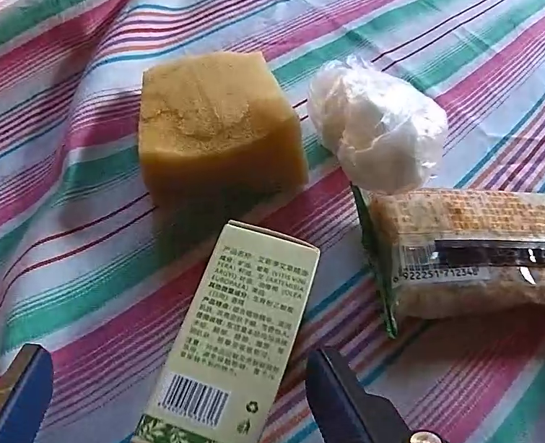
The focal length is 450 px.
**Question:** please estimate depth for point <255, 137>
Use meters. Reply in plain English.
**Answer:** Point <255, 137> appears at a camera distance of 0.148 meters.

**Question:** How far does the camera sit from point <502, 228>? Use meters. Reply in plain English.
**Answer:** Point <502, 228> has a depth from the camera of 0.147 meters.

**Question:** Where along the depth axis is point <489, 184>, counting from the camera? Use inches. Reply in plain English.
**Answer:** The z-distance from the camera to point <489, 184> is 7.4 inches.

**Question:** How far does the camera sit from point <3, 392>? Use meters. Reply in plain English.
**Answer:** Along the camera's viewing axis, point <3, 392> is 0.078 meters out.

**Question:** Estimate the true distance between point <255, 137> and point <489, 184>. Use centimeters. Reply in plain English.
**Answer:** In the real scene, point <255, 137> and point <489, 184> are separated by 11.4 centimeters, point to point.

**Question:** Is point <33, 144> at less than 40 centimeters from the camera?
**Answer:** Yes.

